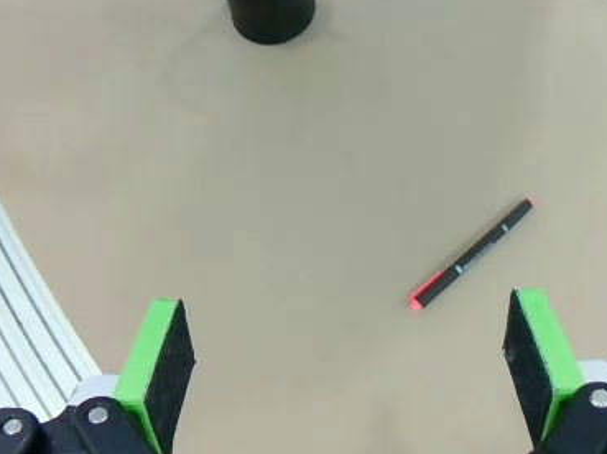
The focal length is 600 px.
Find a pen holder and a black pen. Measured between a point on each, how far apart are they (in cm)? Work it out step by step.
Pen holder: at (270, 13), depth ≈ 51.3 cm
Black pen: at (491, 239), depth ≈ 47.5 cm
Difference in the image plane ≈ 26.5 cm
Depth difference = 51.3 − 47.5 = 3.8 cm
Total distance = √(difference in the image plane² + depth difference²) = √(26.5² + 3.8²) = 26.8 cm
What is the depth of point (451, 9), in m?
0.562
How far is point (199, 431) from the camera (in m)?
0.442
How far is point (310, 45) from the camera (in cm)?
55.5
